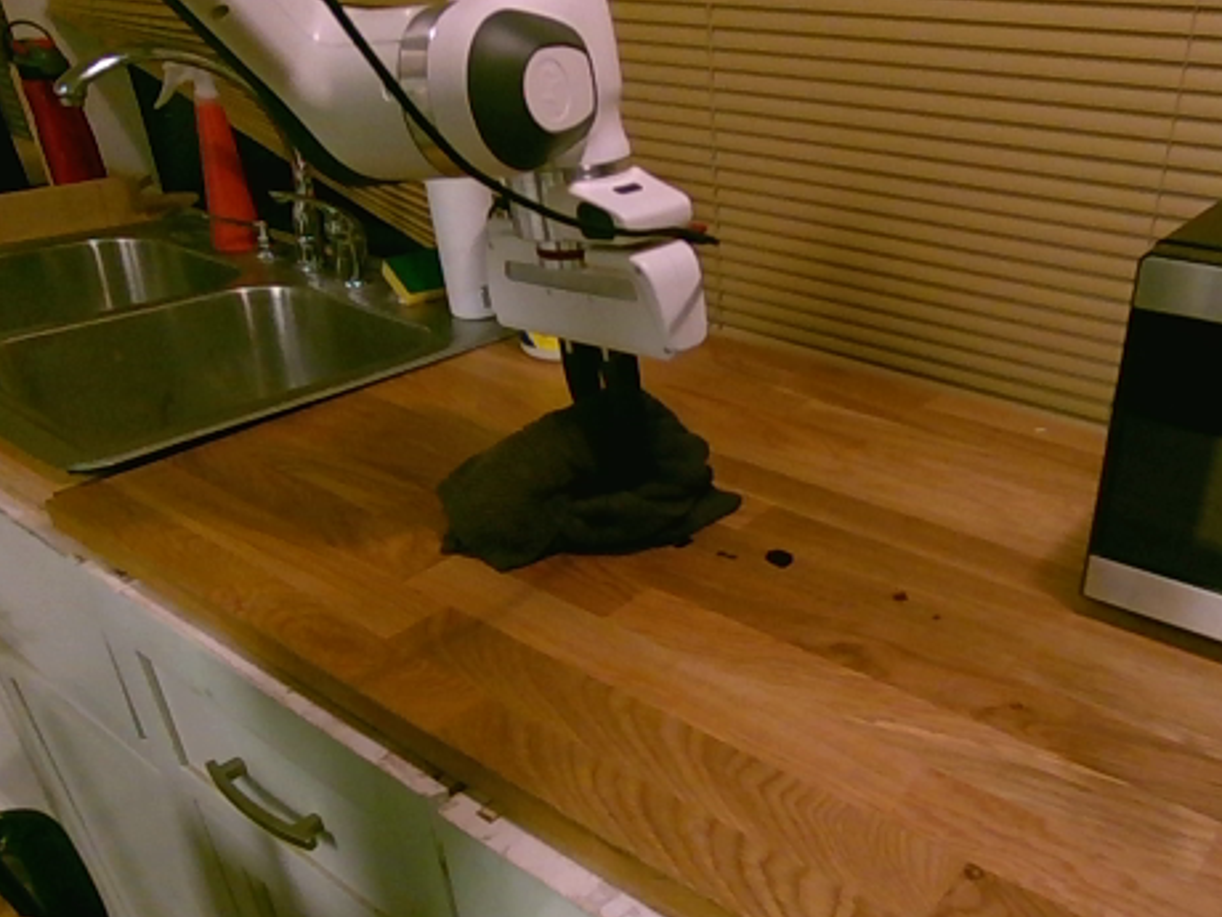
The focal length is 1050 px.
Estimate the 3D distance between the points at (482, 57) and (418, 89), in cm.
4.2
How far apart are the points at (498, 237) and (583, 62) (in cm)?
18.6
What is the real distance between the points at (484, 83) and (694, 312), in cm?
18.9
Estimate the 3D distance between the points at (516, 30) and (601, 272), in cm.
17.0
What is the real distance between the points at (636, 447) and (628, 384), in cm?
5.5
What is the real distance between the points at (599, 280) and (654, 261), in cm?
6.4
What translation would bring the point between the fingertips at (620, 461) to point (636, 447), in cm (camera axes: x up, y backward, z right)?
0.9, 1.3, 1.4
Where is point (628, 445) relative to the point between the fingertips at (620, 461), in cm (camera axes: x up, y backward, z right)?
1.0, 2.1, 0.9
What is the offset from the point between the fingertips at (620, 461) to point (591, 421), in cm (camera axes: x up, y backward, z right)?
2.9, 1.4, -2.0
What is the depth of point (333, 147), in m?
0.615
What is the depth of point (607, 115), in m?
0.670
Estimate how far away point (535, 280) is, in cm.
75.9
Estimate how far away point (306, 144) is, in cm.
61.8
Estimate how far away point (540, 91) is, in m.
0.584
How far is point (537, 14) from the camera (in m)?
0.583
